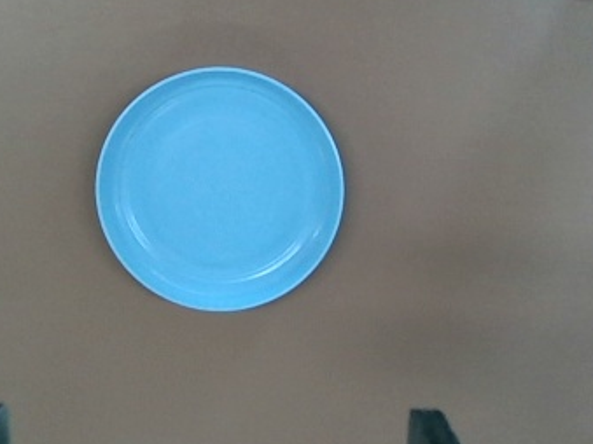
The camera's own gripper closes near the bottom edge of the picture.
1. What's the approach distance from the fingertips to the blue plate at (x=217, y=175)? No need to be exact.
0.40 m
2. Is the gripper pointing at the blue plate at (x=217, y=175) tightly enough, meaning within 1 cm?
No
